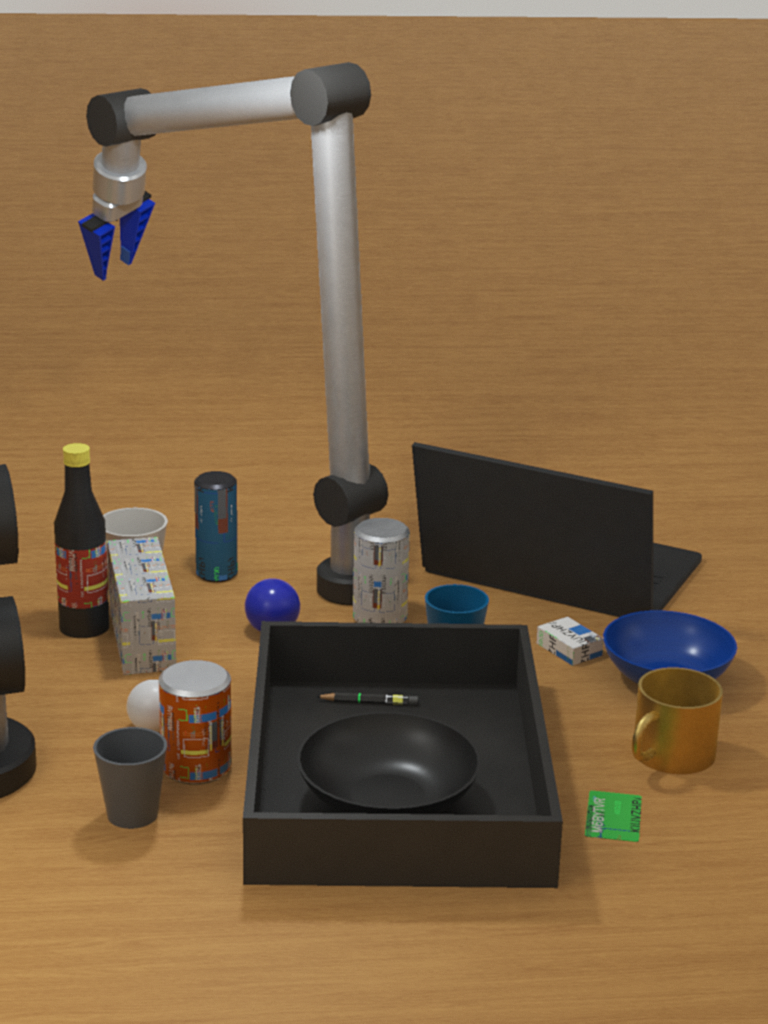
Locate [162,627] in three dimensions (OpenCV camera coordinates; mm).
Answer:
(-252, 131, 2162)

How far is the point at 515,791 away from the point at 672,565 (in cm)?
58.1

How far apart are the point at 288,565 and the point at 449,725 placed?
520mm

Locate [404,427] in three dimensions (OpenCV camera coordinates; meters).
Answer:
(0.031, -0.129, 2.902)

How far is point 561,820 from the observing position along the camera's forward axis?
5.862 feet

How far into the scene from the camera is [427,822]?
1783 millimetres

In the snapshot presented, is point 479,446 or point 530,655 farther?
point 479,446

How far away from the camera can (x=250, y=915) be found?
1.76 m

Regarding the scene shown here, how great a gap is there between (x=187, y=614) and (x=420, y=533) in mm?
314

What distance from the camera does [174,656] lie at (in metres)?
2.18

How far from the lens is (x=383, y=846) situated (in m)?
1.79

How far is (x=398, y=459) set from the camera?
9.136ft

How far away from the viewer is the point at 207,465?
2748 millimetres

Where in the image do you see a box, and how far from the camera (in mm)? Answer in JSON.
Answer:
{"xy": [141, 605], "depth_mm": 2145}

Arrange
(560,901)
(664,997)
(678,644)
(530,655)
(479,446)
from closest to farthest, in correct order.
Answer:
(664,997) < (560,901) < (530,655) < (678,644) < (479,446)

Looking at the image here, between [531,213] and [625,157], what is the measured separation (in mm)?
589

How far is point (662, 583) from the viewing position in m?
2.40

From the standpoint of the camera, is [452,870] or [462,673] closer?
[452,870]

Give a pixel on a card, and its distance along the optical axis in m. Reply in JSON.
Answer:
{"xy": [613, 816], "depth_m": 1.930}
